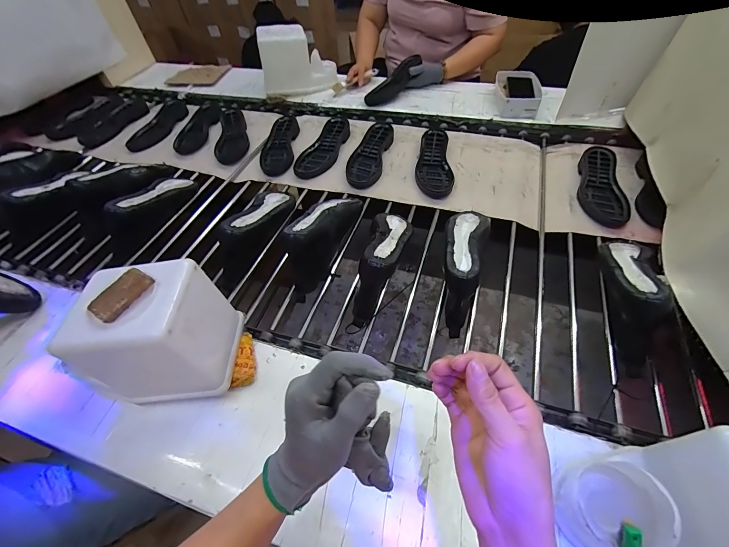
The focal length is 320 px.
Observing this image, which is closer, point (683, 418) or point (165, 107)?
point (683, 418)

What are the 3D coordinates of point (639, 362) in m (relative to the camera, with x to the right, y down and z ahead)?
(0.415, 0.134, 0.490)

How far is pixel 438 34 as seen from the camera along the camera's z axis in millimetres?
1111

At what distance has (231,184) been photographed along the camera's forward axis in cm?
92.0

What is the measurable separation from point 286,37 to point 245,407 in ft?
3.60

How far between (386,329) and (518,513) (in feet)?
1.94

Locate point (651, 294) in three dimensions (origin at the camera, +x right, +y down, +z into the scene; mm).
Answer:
(417, 31, 473)

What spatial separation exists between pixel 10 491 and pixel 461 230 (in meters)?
0.89

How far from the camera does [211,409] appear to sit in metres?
0.49

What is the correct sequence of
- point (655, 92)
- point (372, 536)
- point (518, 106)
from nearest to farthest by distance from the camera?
point (372, 536), point (655, 92), point (518, 106)

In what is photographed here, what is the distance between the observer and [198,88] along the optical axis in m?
1.21

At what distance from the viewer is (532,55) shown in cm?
168.8

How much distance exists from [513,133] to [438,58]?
42.5cm

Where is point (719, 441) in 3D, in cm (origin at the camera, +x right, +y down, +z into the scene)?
(33.1, 15.6, 30.3)

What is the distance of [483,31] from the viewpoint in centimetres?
105.5

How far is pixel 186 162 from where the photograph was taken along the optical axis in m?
0.98

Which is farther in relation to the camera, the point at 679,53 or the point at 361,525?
the point at 679,53

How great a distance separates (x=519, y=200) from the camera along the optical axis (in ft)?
2.60

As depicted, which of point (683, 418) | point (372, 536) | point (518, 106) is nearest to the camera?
point (372, 536)

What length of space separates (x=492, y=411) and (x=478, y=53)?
1187 mm

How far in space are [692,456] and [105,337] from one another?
25.23 inches

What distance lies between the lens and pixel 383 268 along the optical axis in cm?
56.0
